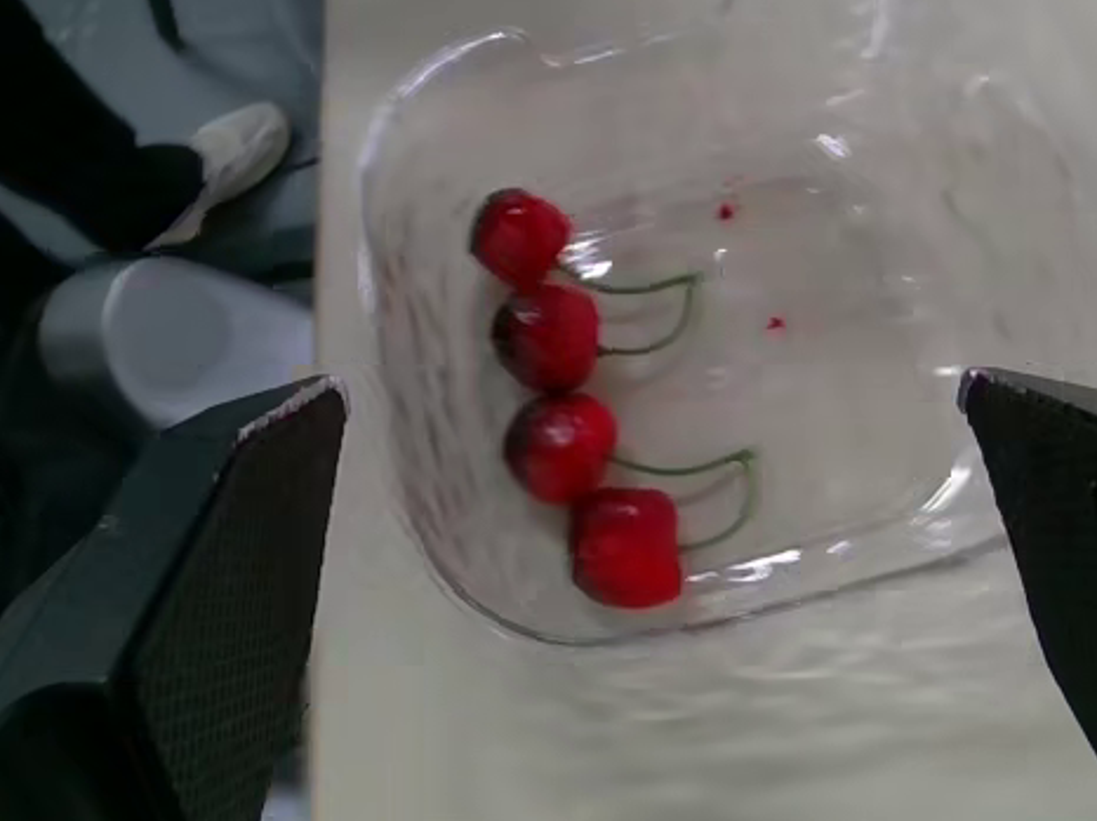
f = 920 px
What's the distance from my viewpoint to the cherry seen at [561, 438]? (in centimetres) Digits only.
23.9
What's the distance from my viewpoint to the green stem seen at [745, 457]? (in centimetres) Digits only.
25.2
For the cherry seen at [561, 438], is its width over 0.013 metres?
yes
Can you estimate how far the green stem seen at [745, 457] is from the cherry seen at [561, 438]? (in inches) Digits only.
2.0
